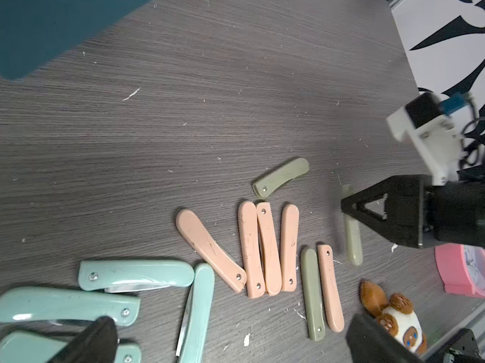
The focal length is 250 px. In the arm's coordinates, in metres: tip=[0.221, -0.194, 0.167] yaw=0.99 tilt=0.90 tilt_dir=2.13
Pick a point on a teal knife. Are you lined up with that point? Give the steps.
Teal knife: at (24, 304)
Going straight down, the gripper lands at: (149, 302)
Gap right in the image ≈ -0.090 m
Gap up in the image ≈ 0.003 m
Image right, in the arm's axes = (cos(yaw), sin(yaw)) = (cos(0.99), sin(0.99)) = (0.549, 0.836)
Image up, in the arm's axes = (-sin(yaw), cos(yaw)) = (-0.836, 0.549)
Move = gap right * image right + gap up * image up = -0.090 * (0.549, 0.836) + 0.003 * (-0.836, 0.549) = (-0.052, -0.074) m
Target = tip + move = (0.221, -0.194) + (-0.052, -0.074) = (0.169, -0.268) m
Length of the move = sqrt((-0.052)^2 + (-0.074)^2) = 0.090 m
Lined up (within 0.02 m)? 0.090 >= 0.02, so no
